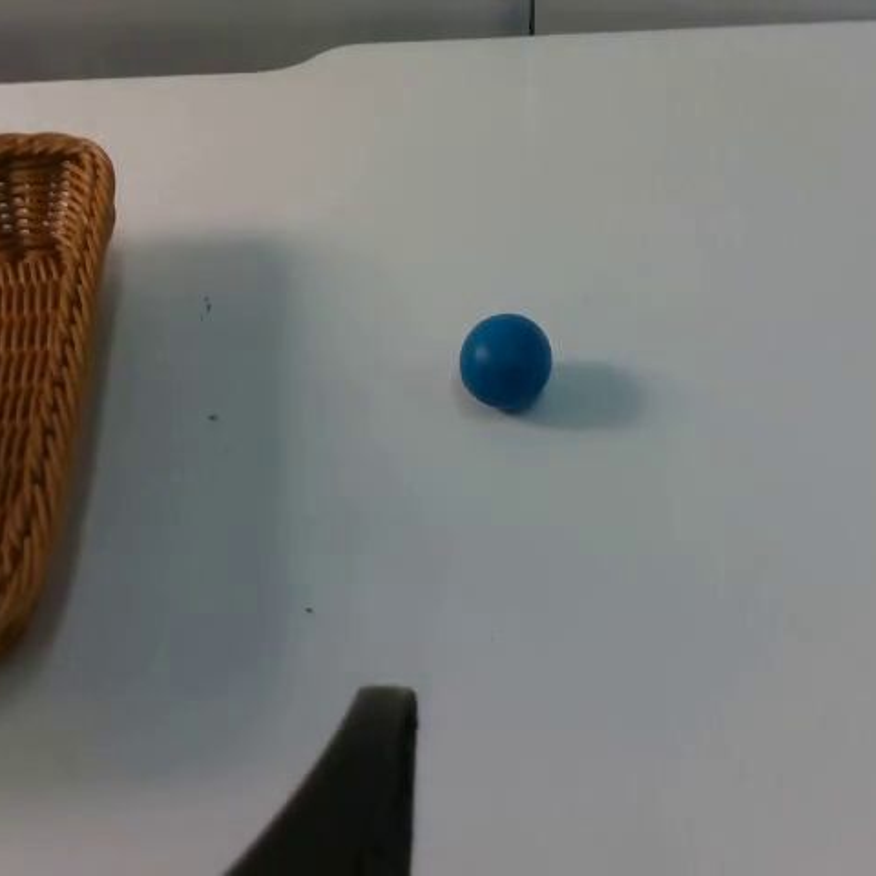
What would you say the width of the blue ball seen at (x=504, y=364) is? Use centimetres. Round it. 4 centimetres.
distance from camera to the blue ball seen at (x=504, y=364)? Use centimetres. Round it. 50 centimetres.
